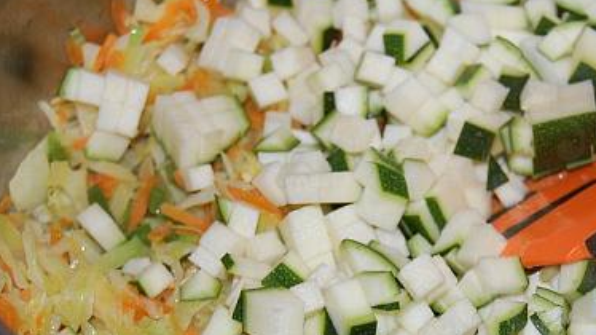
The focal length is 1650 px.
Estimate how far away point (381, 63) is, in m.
0.547
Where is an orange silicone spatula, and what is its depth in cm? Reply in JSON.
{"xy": [590, 203], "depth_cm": 51.4}
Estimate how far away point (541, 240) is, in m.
0.510
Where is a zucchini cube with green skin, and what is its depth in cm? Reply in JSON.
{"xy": [351, 315], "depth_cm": 48.5}
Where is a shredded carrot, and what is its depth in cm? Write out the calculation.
Position in the image: (141, 200)
Edges: (129, 230), (152, 173)
Apparent size = √((152 − 129)² + (230 − 173)²) = 61 px
Actual size ≈ 2.0 cm
Distance = focal length × actual size / apparent size = 1650 × 2.0 / 61 = 54.1 cm
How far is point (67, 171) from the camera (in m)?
0.525
